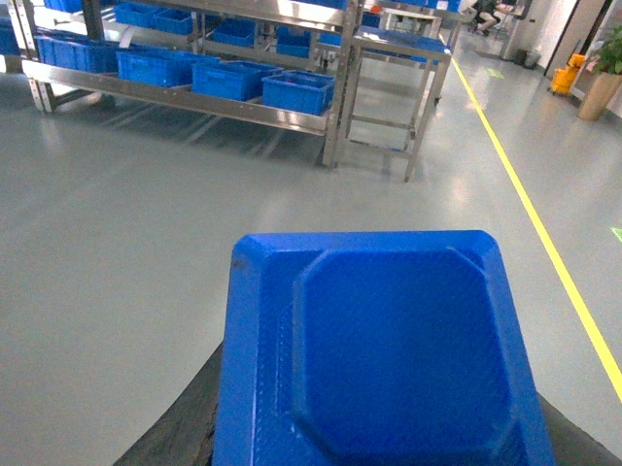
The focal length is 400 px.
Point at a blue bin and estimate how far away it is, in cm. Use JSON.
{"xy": [362, 373], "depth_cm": 6.1}
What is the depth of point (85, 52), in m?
2.226
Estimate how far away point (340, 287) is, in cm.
6.2
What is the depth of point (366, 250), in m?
0.064
